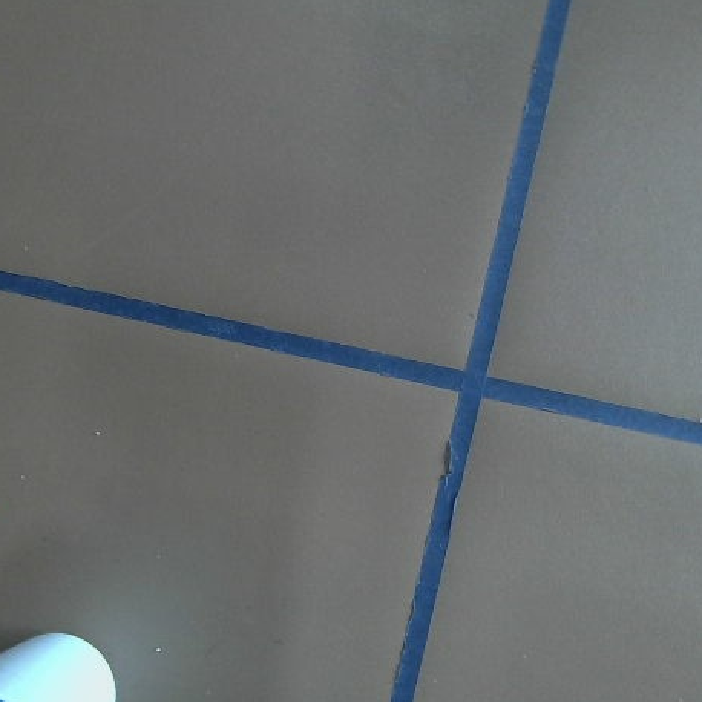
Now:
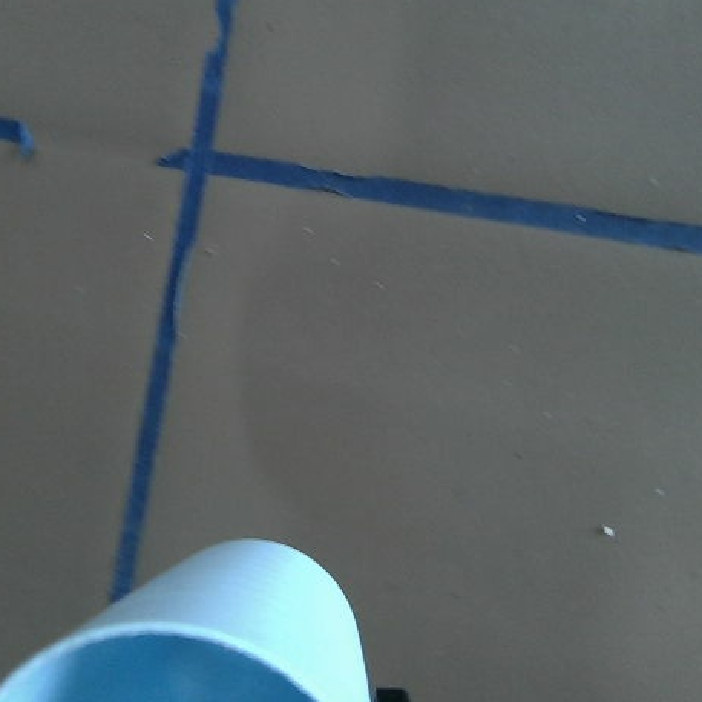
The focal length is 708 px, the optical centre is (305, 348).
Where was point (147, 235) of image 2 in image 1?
out of view
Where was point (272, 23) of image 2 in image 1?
out of view
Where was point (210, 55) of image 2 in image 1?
out of view
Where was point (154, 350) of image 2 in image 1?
out of view
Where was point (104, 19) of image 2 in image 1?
out of view
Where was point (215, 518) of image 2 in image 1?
out of view
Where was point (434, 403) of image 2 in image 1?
out of view
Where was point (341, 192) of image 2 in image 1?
out of view
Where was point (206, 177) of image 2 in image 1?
out of view
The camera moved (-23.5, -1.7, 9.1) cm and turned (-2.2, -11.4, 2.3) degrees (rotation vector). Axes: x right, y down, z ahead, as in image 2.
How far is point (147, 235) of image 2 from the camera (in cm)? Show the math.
Match in image 1: out of view, so can't triangulate
Estimated depth ≈ 33.4 cm
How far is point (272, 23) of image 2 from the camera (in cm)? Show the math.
Match in image 1: out of view, so can't triangulate
Estimated depth ≈ 31.6 cm
